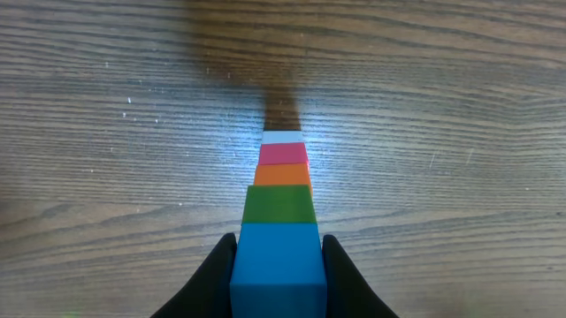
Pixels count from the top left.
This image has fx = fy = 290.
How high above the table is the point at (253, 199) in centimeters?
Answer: Its height is 9 centimeters.
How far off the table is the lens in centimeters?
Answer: The camera is at 18 centimeters.
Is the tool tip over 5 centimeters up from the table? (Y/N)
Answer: Y.
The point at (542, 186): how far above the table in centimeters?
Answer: Its height is 0 centimeters.
